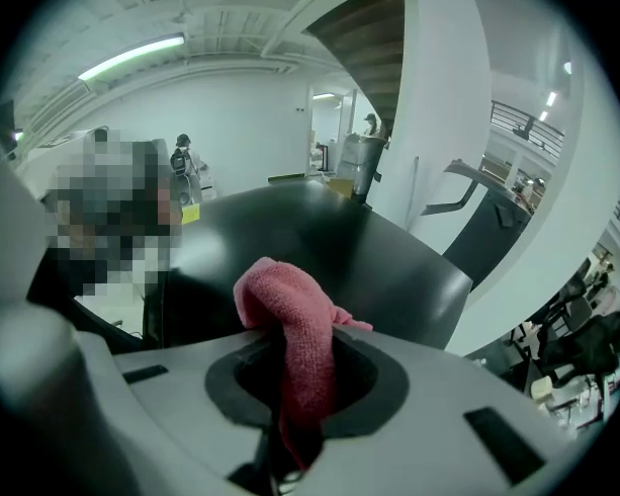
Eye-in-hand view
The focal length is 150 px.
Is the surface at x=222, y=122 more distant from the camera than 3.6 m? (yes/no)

No

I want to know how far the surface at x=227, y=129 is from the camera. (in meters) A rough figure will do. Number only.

2.2

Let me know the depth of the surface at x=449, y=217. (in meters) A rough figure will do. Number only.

0.8

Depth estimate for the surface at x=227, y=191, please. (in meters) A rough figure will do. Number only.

2.9

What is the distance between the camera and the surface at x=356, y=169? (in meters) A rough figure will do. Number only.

2.1

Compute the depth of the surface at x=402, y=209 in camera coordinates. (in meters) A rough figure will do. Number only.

1.2

